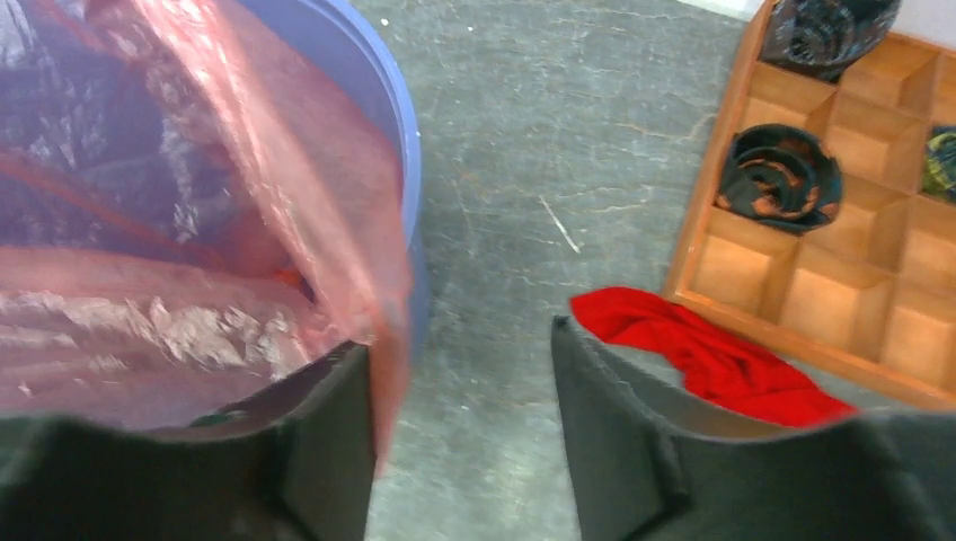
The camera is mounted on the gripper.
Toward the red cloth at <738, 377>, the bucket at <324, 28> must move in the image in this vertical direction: down.
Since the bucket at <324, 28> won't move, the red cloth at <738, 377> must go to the left in the image to meet it.
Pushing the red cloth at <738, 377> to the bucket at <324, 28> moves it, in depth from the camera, closer
